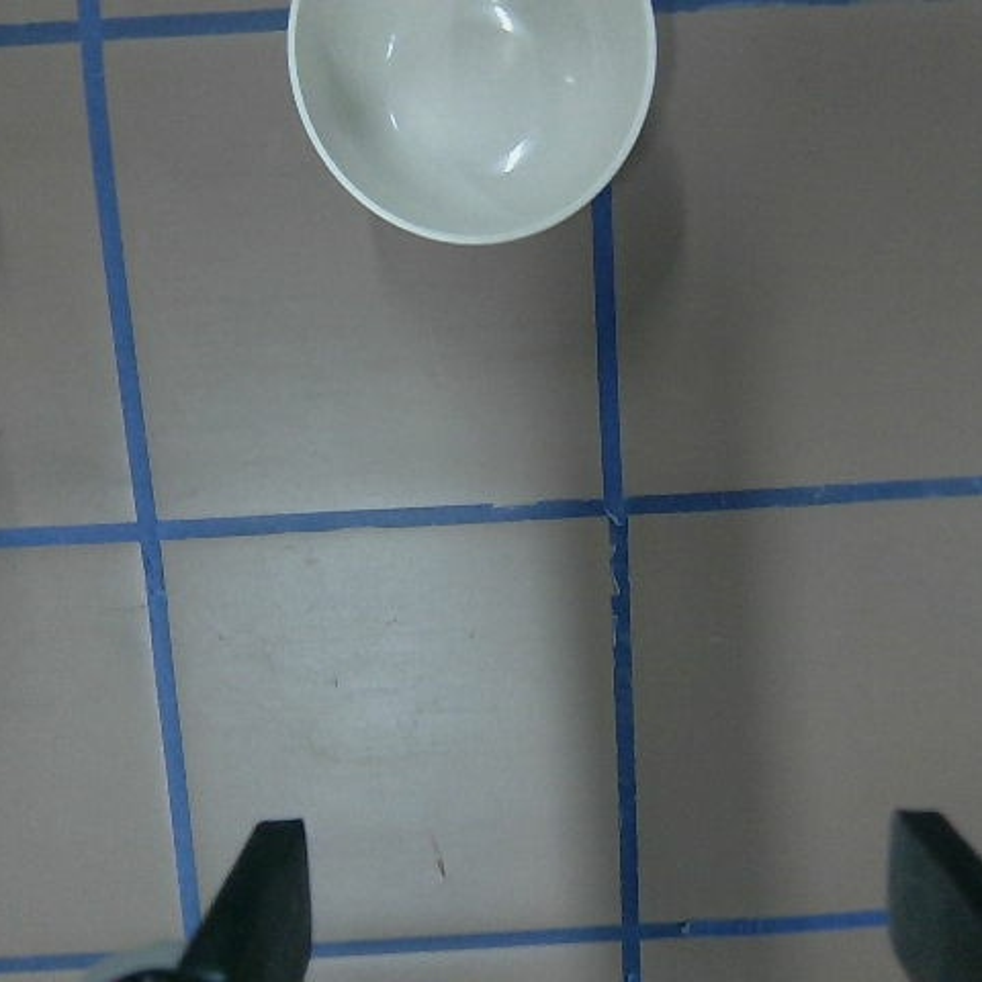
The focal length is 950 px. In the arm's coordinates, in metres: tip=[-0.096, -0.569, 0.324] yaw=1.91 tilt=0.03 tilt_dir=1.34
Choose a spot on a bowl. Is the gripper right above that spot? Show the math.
Bowl: at (475, 121)
Going straight down, the gripper lands at: (531, 524)
Error right in the image ≈ -0.022 m
Error up in the image ≈ 0.198 m
Image right, in the arm's axes = (cos(yaw), sin(yaw)) = (cos(1.91), sin(1.91)) = (-0.333, 0.943)
Image up, in the arm's axes = (-sin(yaw), cos(yaw)) = (-0.943, -0.333)
Move = error right * image right + error up * image up = -0.022 * (-0.333, 0.943) + 0.198 * (-0.943, -0.333) = (-0.179, -0.087) m
Goal = tip + move = (-0.096, -0.569) + (-0.179, -0.087) = (-0.275, -0.656) m
Length of the move = sqrt((-0.179)^2 + (-0.087)^2) = 0.199 m
Lined up (within 0.02 m)? 0.199 >= 0.02, so no
